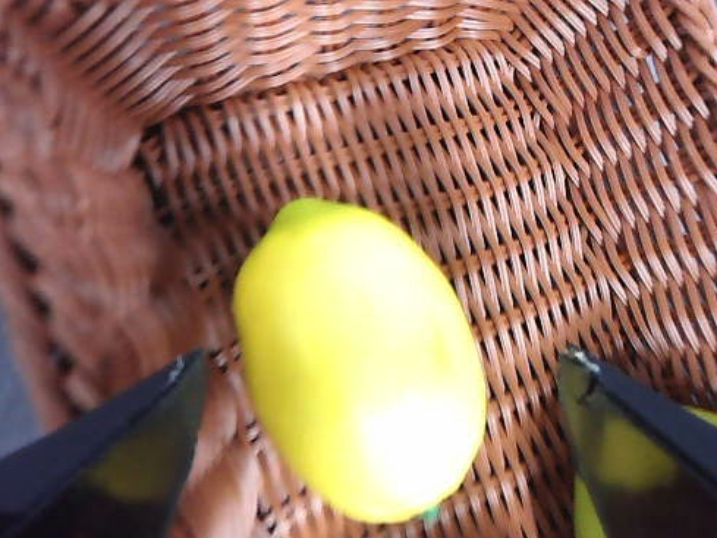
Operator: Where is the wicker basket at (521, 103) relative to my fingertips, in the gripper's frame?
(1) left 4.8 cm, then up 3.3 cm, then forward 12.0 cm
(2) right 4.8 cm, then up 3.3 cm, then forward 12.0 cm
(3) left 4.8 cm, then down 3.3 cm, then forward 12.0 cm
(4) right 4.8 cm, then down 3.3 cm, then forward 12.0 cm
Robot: (2) right 4.8 cm, then up 3.3 cm, then forward 12.0 cm
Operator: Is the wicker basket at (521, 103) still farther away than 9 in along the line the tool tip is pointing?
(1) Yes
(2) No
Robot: (2) No
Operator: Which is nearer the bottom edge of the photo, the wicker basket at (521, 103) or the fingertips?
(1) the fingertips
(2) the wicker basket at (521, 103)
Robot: (1) the fingertips
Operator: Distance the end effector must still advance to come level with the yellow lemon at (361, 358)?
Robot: 1.4 cm
